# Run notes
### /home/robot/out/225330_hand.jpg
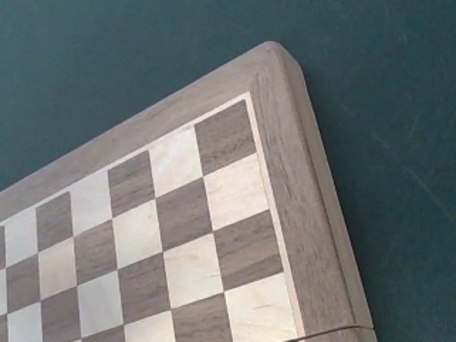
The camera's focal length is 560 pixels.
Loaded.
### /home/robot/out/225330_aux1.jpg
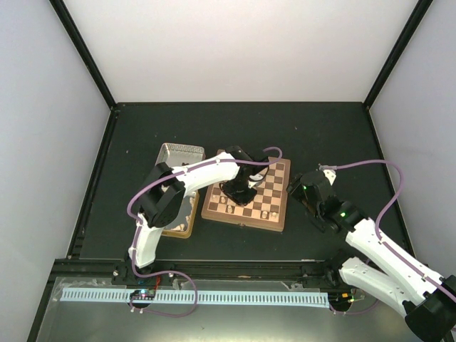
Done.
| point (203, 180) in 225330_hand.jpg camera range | 27.4 cm |
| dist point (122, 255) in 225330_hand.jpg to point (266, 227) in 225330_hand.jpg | 8.5 cm |
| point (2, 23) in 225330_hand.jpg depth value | 47.3 cm |
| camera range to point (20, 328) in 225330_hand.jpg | 31.3 cm |
